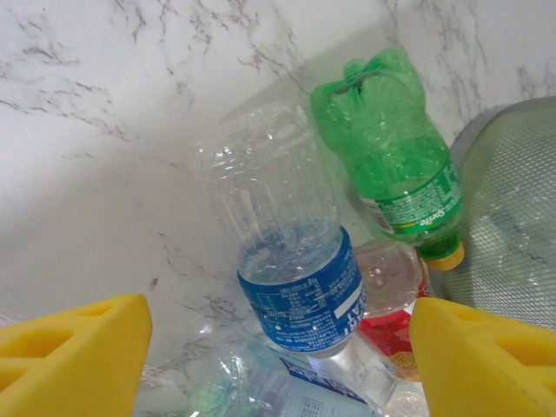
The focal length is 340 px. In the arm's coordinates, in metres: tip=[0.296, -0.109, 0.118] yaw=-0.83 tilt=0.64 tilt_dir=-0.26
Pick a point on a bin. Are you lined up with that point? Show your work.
Bin: pixel (512, 192)
Spot straight below the gripper: (176, 229)
Gap right in the image ≈ 0.214 m
Gap up in the image ≈ 0.015 m
Image right, in the arm's axes = (cos(yaw), sin(yaw)) = (cos(-0.83), sin(-0.83)) = (0.675, -0.738)
Image up, in the arm's axes = (-sin(yaw), cos(yaw)) = (0.738, 0.675)
Move = gap right × image right + gap up × image up = 0.214 × (0.675, -0.738) + 0.015 × (0.738, 0.675) = (0.156, -0.148) m
Goal = tip + move = (0.296, -0.109) + (0.156, -0.148) = (0.452, -0.257) m
Distance to move = √(0.156² + (-0.148)²) = 0.215 m
Lined up (within 0.02 m)? 0.215 ≥ 0.02, so no
